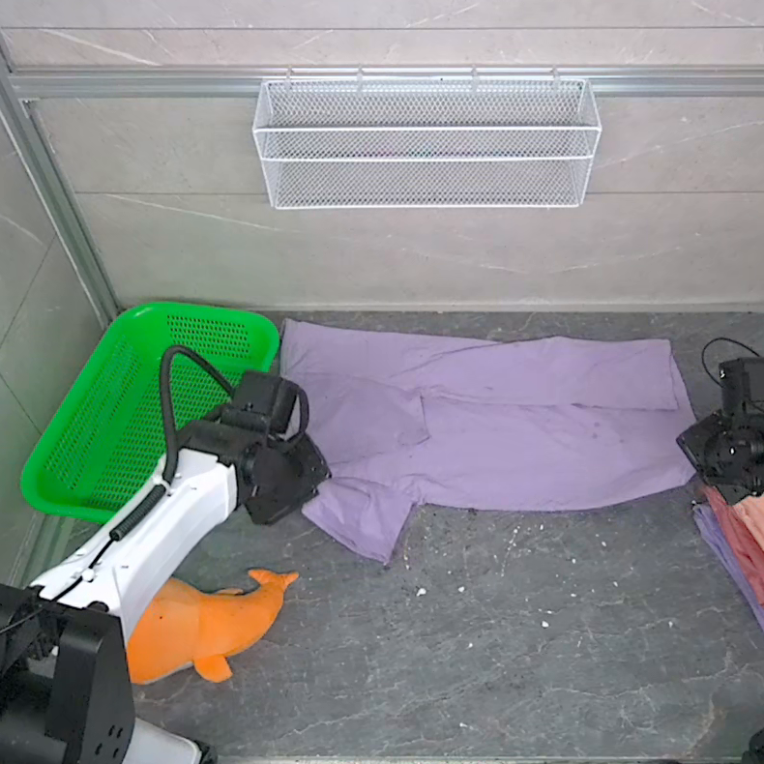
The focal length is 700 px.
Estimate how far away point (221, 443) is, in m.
0.62
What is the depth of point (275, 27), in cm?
88.8
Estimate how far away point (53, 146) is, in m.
1.01
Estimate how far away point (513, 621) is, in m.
0.89
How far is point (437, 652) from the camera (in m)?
0.86
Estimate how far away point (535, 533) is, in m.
0.97
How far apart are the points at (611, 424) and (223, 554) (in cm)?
59.6
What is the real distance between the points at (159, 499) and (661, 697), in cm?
63.3
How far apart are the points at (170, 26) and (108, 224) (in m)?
0.36
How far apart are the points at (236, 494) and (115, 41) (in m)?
0.65
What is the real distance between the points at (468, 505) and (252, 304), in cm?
56.2
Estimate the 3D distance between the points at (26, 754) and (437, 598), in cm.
54.6
